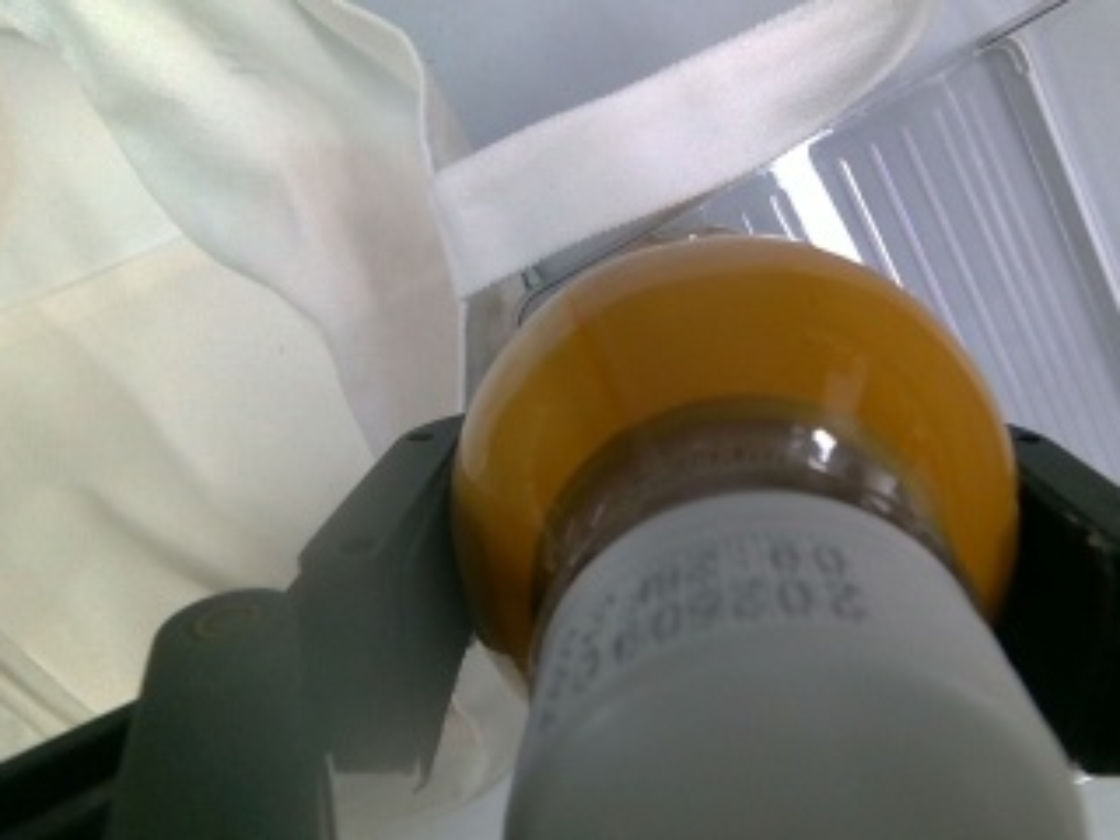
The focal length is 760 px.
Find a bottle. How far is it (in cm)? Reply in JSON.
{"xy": [736, 491], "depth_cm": 6.8}
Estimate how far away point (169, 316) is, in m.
0.242
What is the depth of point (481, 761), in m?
0.167
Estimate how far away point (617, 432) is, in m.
0.077
